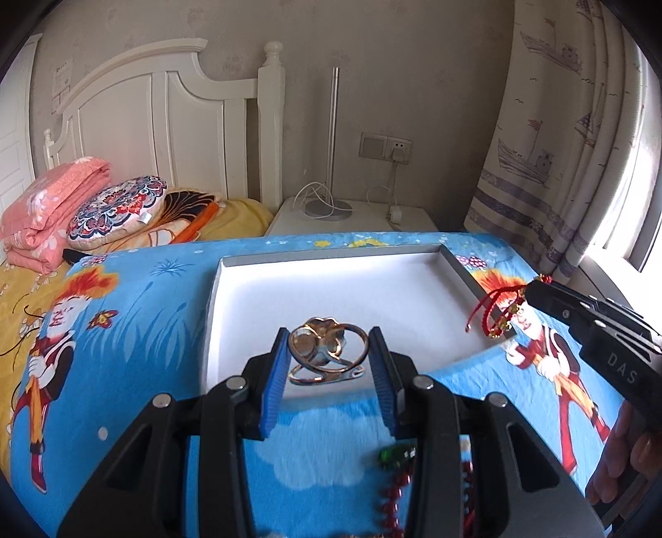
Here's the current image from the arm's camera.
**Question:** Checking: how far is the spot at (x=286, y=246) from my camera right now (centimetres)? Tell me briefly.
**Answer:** Somewhere near 34.1 cm.

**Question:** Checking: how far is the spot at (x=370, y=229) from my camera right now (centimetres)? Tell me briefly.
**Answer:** Somewhere near 71.1 cm.

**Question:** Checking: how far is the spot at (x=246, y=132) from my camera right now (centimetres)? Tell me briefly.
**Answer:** Somewhere near 71.7 cm.

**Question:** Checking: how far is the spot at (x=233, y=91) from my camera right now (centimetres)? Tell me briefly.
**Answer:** Somewhere near 61.5 cm.

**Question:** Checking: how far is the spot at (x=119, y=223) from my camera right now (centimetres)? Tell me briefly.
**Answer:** Somewhere near 47.2 cm.

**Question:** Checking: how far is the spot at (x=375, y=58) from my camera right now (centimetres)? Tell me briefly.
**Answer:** Somewhere near 58.2 cm.

